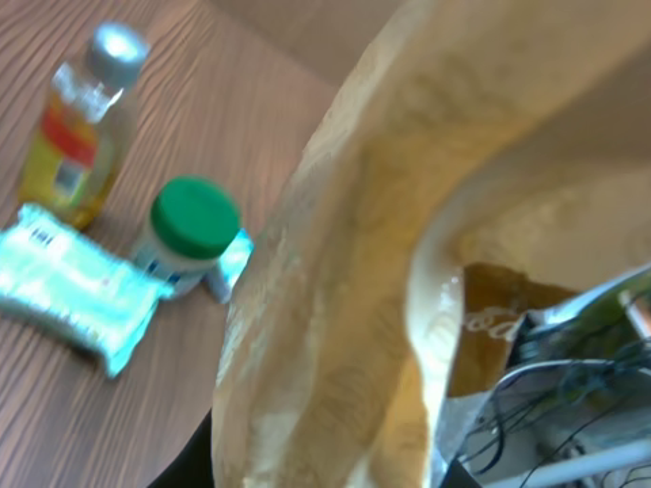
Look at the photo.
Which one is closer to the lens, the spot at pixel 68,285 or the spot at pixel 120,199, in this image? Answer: spot at pixel 68,285
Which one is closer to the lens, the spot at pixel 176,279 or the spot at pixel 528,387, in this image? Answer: spot at pixel 176,279
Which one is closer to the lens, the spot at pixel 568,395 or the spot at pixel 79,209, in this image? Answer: spot at pixel 79,209
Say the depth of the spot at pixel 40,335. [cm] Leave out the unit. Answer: 29
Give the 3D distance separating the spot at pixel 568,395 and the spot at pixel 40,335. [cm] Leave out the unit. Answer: 123
